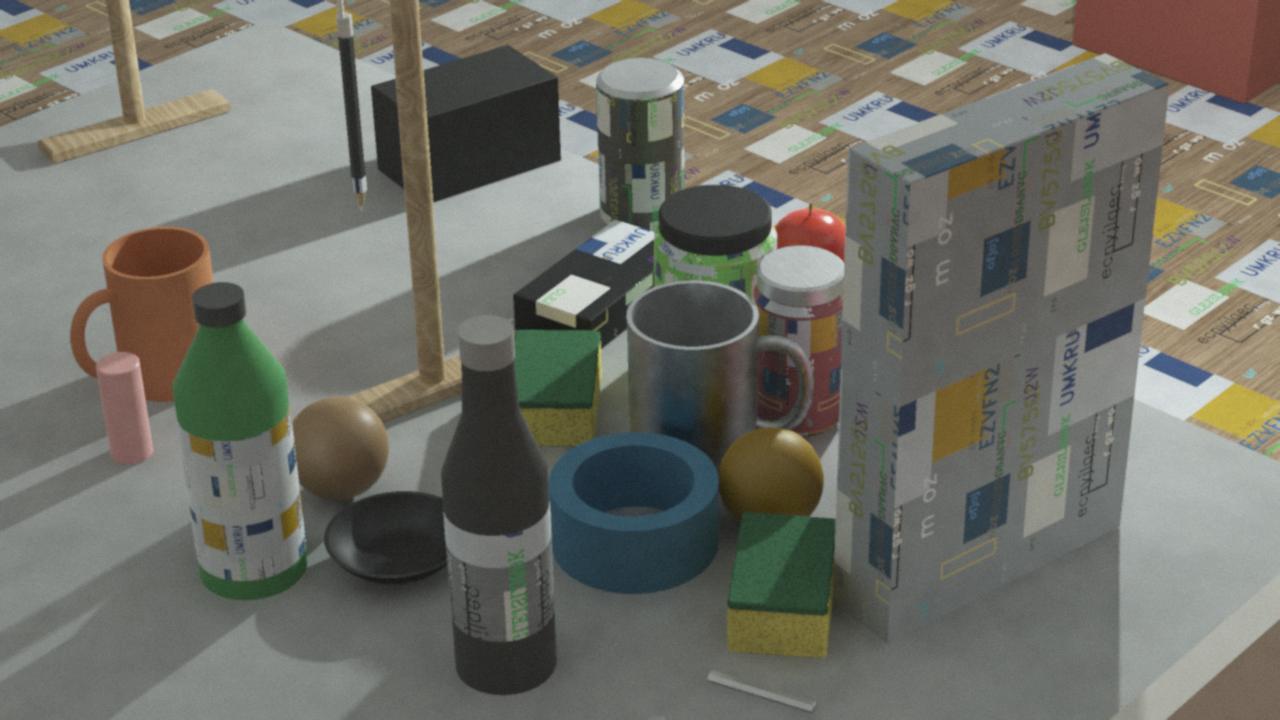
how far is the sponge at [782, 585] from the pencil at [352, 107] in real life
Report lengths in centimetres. 47 cm.
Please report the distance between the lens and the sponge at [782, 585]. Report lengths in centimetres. 140 cm.
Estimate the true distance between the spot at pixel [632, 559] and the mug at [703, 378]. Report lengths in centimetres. 13 cm.
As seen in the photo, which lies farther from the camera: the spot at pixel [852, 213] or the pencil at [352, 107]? The pencil at [352, 107].
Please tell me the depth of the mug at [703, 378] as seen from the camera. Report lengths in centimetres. 150 cm.
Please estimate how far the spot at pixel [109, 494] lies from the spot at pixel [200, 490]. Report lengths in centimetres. 16 cm.
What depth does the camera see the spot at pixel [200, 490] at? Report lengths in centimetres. 143 cm.
